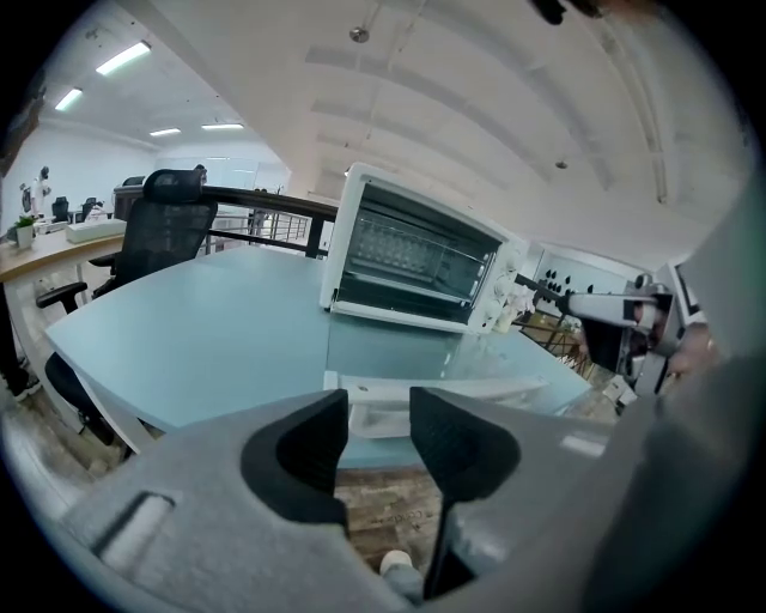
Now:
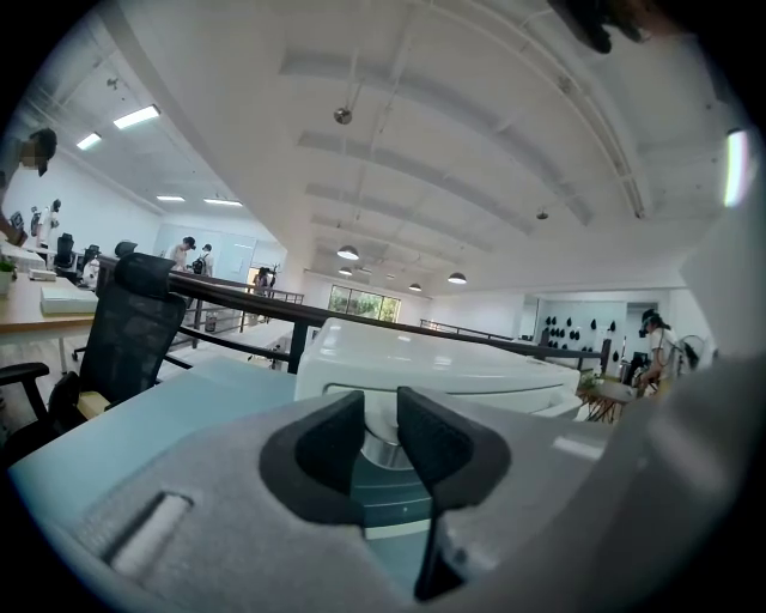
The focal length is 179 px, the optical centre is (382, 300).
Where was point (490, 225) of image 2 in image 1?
[508, 163]
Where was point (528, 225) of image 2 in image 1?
[548, 172]
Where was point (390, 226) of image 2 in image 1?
[403, 149]
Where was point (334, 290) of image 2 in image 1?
hidden
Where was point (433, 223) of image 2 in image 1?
[449, 150]
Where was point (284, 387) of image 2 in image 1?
[305, 262]
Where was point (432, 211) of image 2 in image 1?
[450, 138]
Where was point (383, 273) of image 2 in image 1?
hidden
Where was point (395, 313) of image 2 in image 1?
hidden
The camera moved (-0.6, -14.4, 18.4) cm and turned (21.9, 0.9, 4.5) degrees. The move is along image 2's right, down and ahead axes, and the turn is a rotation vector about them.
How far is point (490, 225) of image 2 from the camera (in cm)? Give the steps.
Same point in image 1: (508, 163)
Lens distortion: too large to triangulate
Estimated depth: about 366.5 cm
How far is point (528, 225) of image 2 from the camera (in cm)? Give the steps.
Same point in image 1: (548, 172)
Lens distortion: too large to triangulate
Estimated depth: about 320.3 cm
